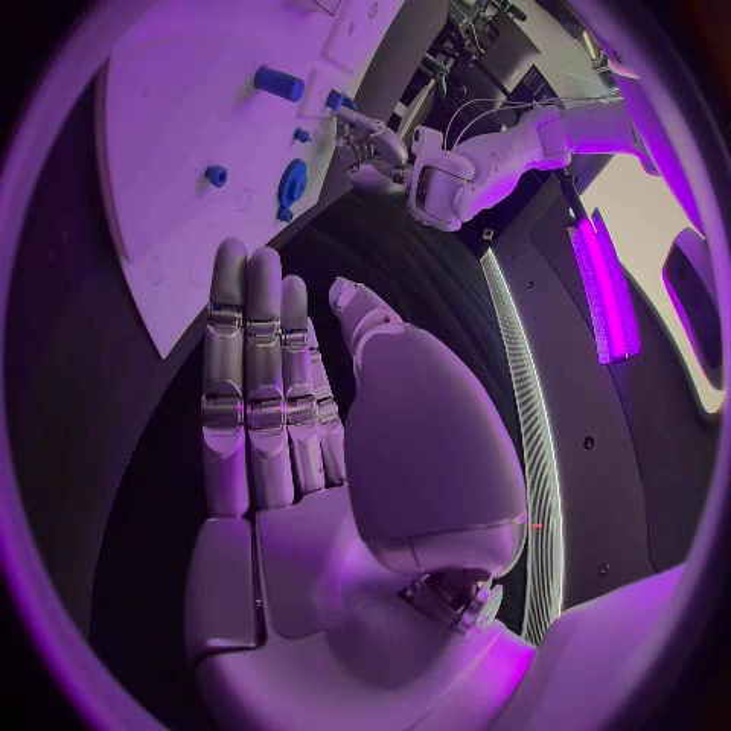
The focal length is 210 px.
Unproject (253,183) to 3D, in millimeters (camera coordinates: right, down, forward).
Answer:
(-117, -161, 175)

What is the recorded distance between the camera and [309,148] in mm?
238

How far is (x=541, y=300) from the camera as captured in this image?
170.9 centimetres

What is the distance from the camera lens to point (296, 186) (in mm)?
238

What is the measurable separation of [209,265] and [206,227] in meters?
0.044

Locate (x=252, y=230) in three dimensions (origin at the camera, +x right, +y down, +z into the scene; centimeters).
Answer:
(-14.1, -14.2, 22.6)

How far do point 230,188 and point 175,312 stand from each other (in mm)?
112

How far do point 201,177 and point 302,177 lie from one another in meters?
0.177

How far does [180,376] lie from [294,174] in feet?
0.896

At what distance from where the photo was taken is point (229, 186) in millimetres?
142

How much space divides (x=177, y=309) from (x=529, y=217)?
383.7cm

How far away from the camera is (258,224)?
23.4 centimetres

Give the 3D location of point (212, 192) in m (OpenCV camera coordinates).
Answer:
(-0.126, -0.119, 0.125)

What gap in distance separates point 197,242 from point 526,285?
9.743 feet

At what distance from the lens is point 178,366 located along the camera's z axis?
8.15 inches

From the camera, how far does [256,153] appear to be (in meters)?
0.148

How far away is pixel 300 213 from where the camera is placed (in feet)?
1.179

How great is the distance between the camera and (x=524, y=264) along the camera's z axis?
2.095 m
